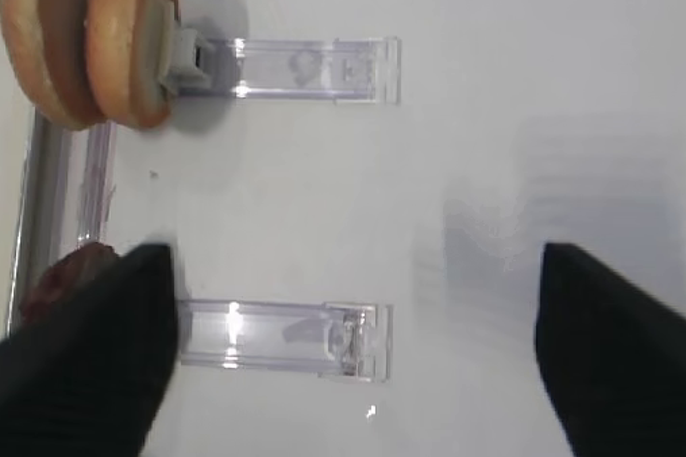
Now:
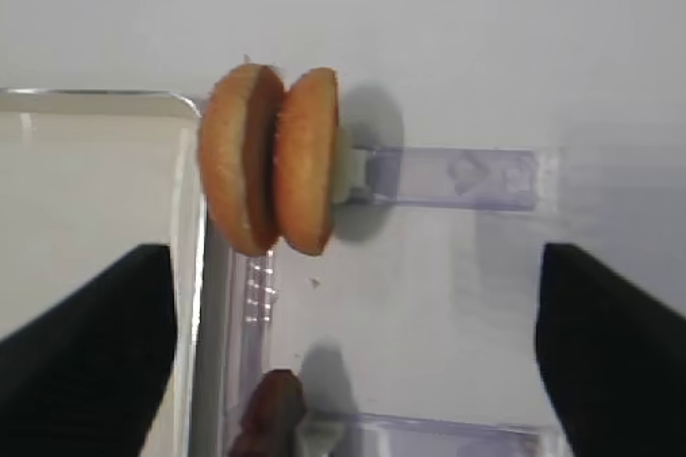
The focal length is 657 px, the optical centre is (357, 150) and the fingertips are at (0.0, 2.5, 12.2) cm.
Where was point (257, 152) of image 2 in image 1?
[67, 15]
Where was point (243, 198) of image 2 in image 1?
[41, 50]
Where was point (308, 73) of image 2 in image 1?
out of view
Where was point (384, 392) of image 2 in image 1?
[217, 278]
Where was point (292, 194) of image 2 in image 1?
[98, 53]
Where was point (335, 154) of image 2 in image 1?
[156, 25]
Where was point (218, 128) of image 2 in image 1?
out of view
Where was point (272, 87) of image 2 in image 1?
out of view
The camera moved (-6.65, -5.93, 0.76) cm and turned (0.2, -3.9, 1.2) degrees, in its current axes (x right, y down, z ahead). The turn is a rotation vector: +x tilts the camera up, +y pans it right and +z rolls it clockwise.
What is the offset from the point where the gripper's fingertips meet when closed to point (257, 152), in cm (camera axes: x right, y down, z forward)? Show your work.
Match in image 1: (67, 15)
Lens distortion: small
Without the rotation = (67, 15) rotated by (-0.2, 3.9, -1.2) degrees = (116, 26)
Parallax in x = 116 - 257 = -141 px
Pixels from centre = 116 - 357 = -241 px
Depth = (focal length · move right - pixels from centre · move ahead) / parallax = (657 · (-6.65) - (-241) · 0.76) / (-141) = (-4369.05 - (-183.16)) / (-141) = -4185.89 / (-141) = 29.7 cm
Right of the camera = (x - centre x) · depth / focal length = (257 - 357) · 29.7 / 657 = -4.5 cm
Down from the camera = (y - centre y) · depth / focal length = (152 - 150) · 29.7 / 657 = 0.1 cm
Offset = (right, down, depth) - fingertips = (-4.5, 0.1, 29.7) - (0.0, 2.5, 12.2) = (-4.5, -2.4, 17.5) cm
Would the fingertips close on that exact spot? no
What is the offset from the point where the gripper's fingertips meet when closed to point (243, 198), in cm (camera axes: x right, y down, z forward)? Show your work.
Match in image 1: (41, 50)
Lens distortion: small
Without the rotation = (41, 50) rotated by (-0.2, 3.9, -1.2) degrees = (93, 61)
Parallax in x = 93 - 243 = -150 px
Pixels from centre = 93 - 357 = -264 px
Depth = (focal length · move right - pixels from centre · move ahead) / parallax = (657 · (-6.65) - (-264) · 0.76) / (-150) = (-4369.05 - (-200.64)) / (-150) = -4168.41 / (-150) = 27.8 cm
Right of the camera = (x - centre x) · depth / focal length = (243 - 357) · 27.8 / 657 = -4.8 cm
Down from the camera = (y - centre y) · depth / focal length = (198 - 150) · 27.8 / 657 = 2.0 cm
Offset = (right, down, depth) - fingertips = (-4.8, 2.0, 27.8) - (0.0, 2.5, 12.2) = (-4.8, -0.5, 15.6) cm
Would the fingertips close on that exact spot? no
